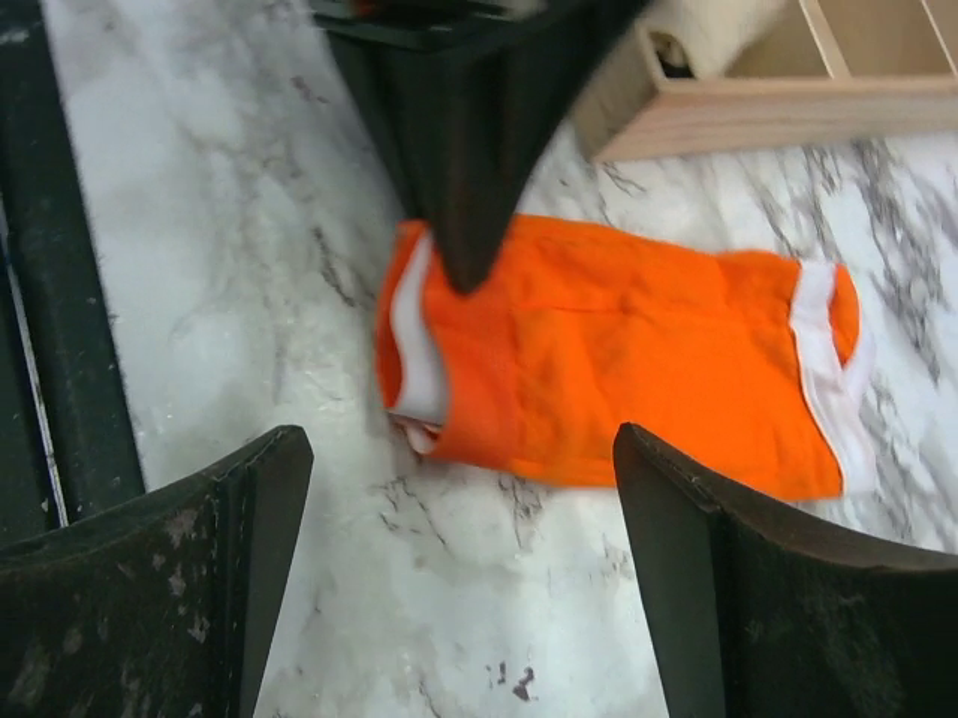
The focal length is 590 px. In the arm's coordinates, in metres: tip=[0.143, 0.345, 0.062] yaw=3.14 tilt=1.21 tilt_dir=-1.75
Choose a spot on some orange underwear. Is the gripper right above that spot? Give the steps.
Orange underwear: at (737, 355)
Where the gripper would land: (403, 465)
Gap right in the picture: about 0.130 m
Gap up in the picture: about 0.046 m
Picture right, in the arm's axes = (cos(yaw), sin(yaw)) = (cos(3.14), sin(3.14)) = (-1.000, 0.002)
Picture up, in the arm's axes = (-sin(yaw), cos(yaw)) = (-0.002, -1.000)
Move = gap right * picture right + gap up * picture up = 0.130 * (-1.000, 0.002) + 0.046 * (-0.002, -1.000) = (-0.130, -0.046) m
Target = tip + move = (0.143, 0.345) + (-0.130, -0.046) = (0.013, 0.299) m
Length of the move = sqrt((-0.130)^2 + (-0.046)^2) = 0.138 m
Lined up (within 0.02 m)? 0.138 >= 0.02, so no
